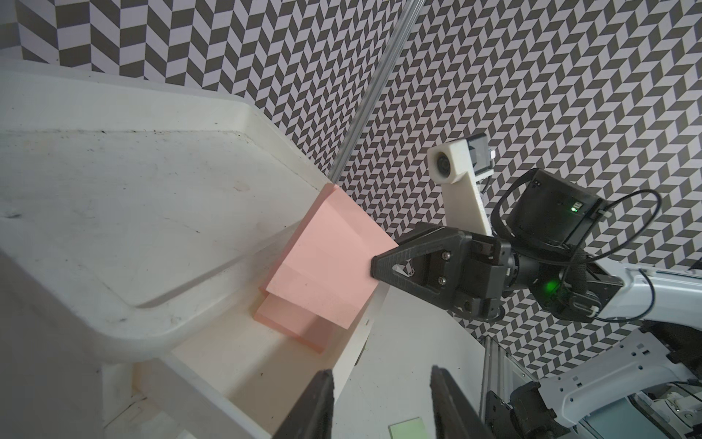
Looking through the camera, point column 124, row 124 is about 220 mm away.
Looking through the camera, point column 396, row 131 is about 764 mm away.
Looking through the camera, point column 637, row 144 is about 540 mm away.
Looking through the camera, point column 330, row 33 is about 548 mm away.
